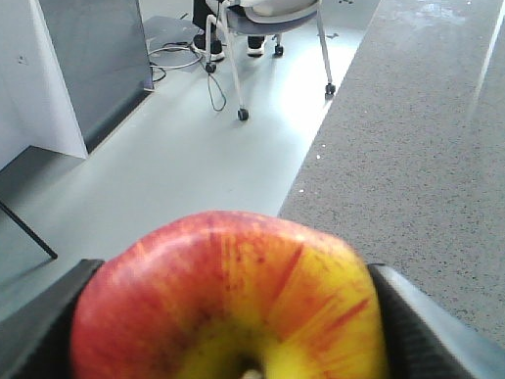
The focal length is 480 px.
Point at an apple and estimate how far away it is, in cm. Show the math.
Location: (234, 318)
Edge pixels: (73, 318), (380, 318)
Span in pixels = 380 - 73 = 307 px
True span ≈ 6.0 cm
Distance = focal length × true span / span in pixels = 480 × 6.0 / 307 = 9.4 cm
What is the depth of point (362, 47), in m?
1.058
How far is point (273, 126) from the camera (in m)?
2.323
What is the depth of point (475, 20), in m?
1.149
